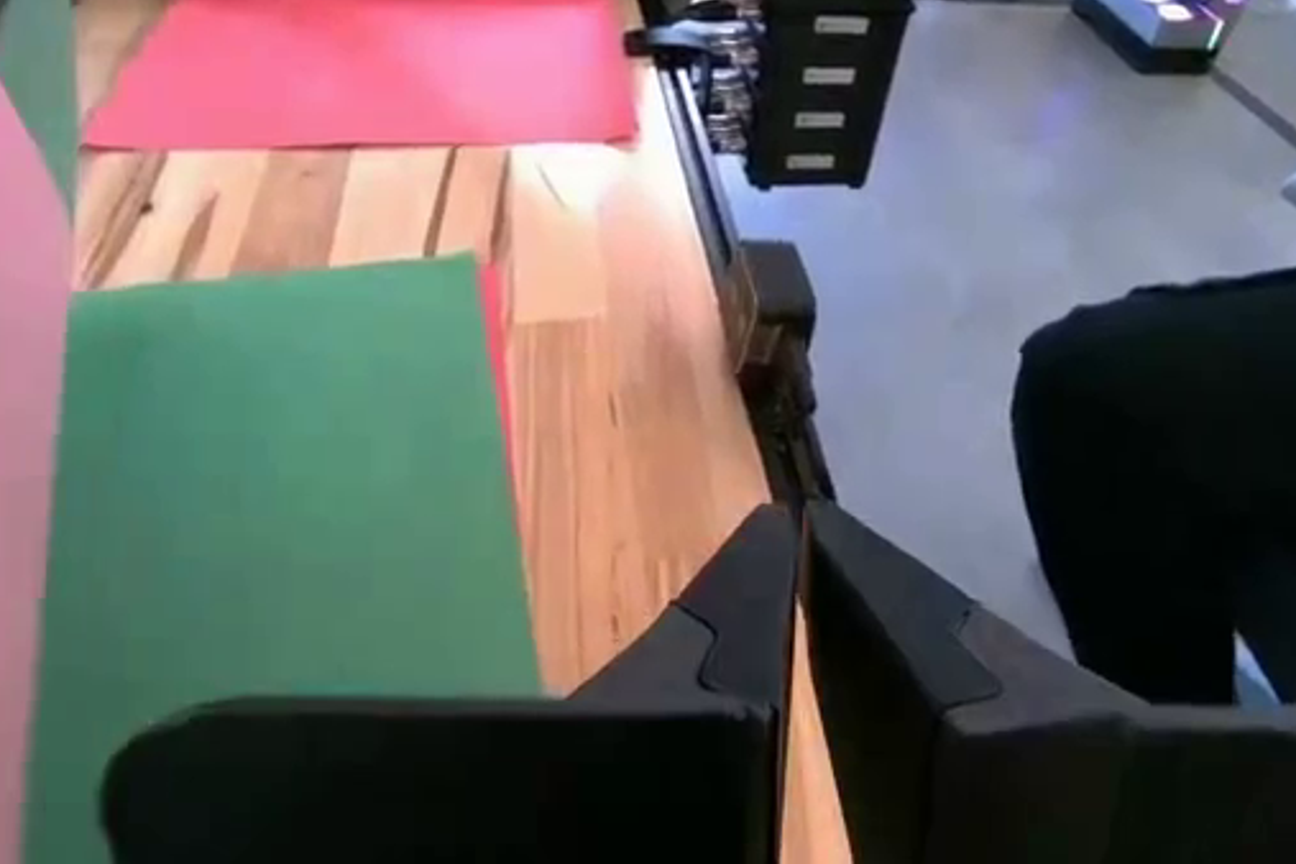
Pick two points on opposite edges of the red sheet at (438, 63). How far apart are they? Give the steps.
True size: about 32.0 cm
Edges: (129, 63), (627, 63)
Size in pixels = 627 - 129 = 498 px
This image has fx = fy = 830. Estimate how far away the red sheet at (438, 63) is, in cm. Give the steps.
Depth = focal length * true size / size in pixels = 830 * 32.0 / 498 = 53.3 cm
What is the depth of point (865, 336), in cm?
157.6
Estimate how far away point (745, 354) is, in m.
0.357
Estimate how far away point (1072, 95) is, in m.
2.390
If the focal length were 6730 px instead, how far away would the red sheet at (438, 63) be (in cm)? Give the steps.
Depth = focal length * true size / size in pixels = 6730 * 32.0 / 498 = 432.4 cm
